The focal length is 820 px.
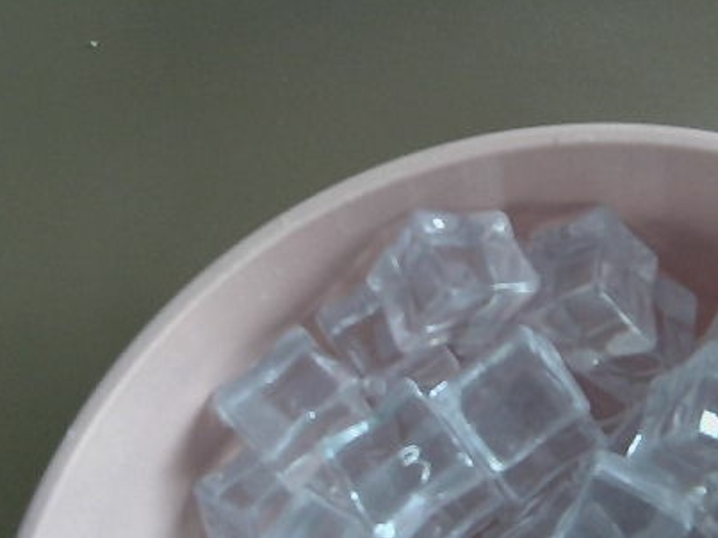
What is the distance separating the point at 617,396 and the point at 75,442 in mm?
105

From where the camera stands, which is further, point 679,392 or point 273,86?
point 273,86

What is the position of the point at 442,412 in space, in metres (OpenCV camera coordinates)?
(0.017, 0.029, 0.169)

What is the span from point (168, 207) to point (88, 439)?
114mm

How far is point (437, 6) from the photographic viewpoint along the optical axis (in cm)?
23.7

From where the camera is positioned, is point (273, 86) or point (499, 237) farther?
point (273, 86)

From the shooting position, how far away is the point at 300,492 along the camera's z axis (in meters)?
0.172

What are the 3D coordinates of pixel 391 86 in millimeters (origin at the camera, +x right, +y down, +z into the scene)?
(9, -53, 237)

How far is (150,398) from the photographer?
15.0cm

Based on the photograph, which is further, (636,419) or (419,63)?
(419,63)

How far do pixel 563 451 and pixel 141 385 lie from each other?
0.086 metres

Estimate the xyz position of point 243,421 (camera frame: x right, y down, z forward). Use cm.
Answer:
(-2.3, 3.0, 16.8)

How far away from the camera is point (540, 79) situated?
232mm

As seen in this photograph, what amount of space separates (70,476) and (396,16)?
0.515ft

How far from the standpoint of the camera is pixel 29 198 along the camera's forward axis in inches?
9.79

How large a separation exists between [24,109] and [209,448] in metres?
0.132

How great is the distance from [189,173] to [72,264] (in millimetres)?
43

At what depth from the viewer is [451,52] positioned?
0.236 metres

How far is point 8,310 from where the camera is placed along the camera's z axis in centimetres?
24.7

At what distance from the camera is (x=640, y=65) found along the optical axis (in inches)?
9.00

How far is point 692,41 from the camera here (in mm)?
227
